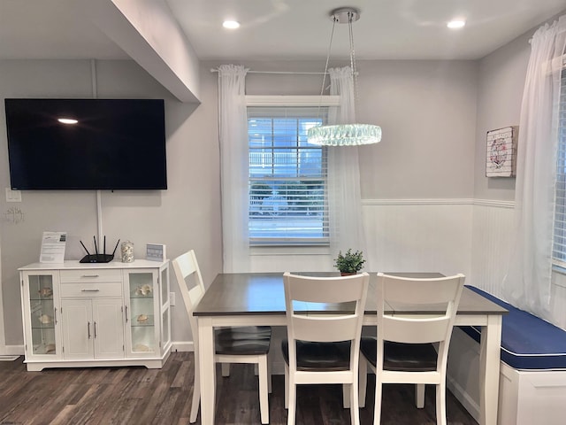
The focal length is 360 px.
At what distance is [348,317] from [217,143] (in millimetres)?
2025

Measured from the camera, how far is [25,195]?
10.5 feet

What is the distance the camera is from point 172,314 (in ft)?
11.0

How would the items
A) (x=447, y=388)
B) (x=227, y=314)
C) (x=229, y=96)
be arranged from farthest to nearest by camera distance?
(x=229, y=96) > (x=447, y=388) > (x=227, y=314)

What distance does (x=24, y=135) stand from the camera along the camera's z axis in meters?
3.10

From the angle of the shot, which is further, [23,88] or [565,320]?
[23,88]

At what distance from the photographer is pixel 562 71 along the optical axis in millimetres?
2354

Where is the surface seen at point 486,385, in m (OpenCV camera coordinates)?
(1.15, 0.98, 2.05)

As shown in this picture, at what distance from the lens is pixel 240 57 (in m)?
3.20

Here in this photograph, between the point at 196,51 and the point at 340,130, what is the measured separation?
1.57m

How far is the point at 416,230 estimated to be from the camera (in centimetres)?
340

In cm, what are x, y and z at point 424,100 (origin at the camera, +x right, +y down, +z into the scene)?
(130, -103, 333)

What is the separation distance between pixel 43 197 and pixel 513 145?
3.91 metres

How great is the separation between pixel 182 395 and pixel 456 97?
3401mm

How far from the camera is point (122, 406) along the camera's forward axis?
8.18ft

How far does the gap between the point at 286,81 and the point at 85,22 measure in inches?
62.8

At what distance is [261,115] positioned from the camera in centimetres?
329

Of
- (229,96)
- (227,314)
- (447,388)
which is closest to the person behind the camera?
(227,314)

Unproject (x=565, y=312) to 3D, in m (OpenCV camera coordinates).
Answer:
(1.81, 0.64, 2.32)

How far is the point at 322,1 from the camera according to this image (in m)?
2.20

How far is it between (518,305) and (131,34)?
296 cm

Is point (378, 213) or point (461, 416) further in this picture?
point (378, 213)

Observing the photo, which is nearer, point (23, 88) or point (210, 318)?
point (210, 318)
